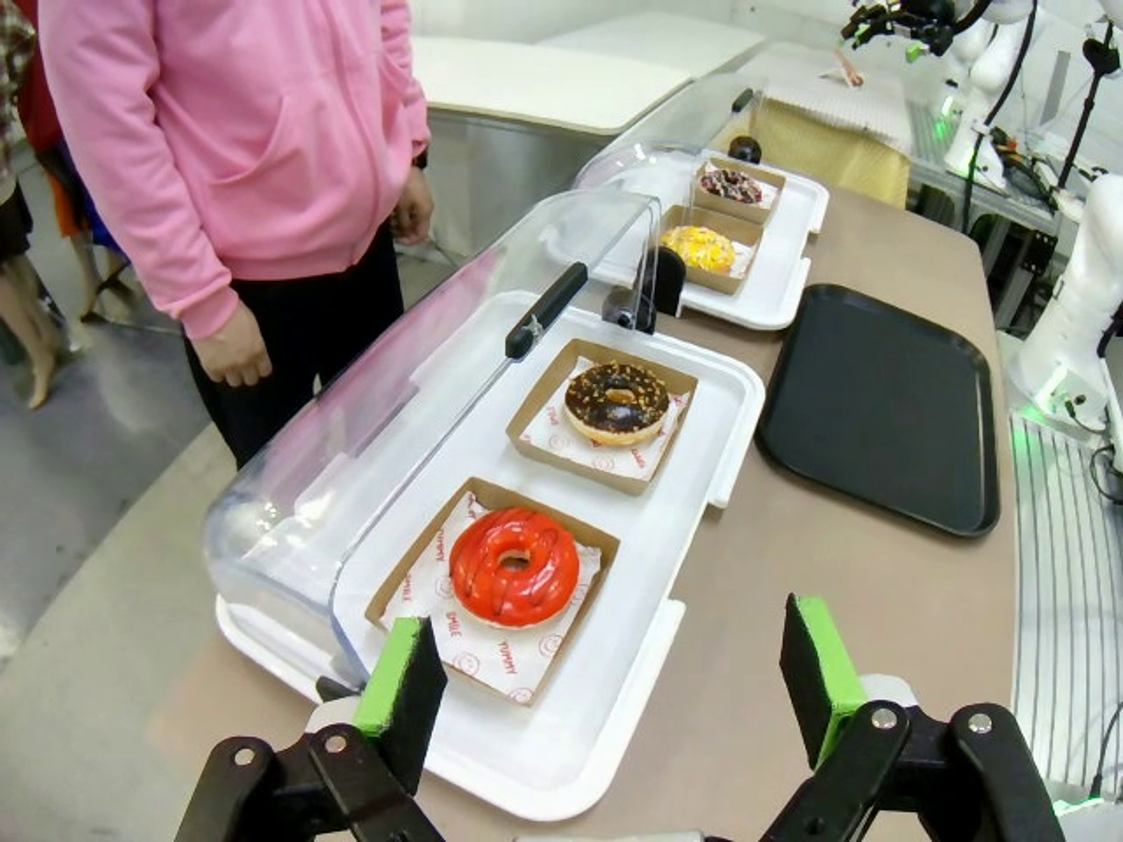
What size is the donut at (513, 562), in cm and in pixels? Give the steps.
True size ≈ 9.1 cm
Opposite edges: (450, 568), (578, 568)
Apparent size = 578 − 450 = 128 px
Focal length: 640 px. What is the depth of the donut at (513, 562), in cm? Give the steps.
Depth = focal length × true size ÷ apparent size = 640 × 9.1 ÷ 128 = 45.5 cm
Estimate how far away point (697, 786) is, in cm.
36.7
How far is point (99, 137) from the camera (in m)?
0.45
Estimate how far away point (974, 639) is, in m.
0.43
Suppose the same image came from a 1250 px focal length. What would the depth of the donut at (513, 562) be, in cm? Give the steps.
Depth = focal length × true size ÷ apparent size = 1250 × 9.1 ÷ 128 = 88.9 cm
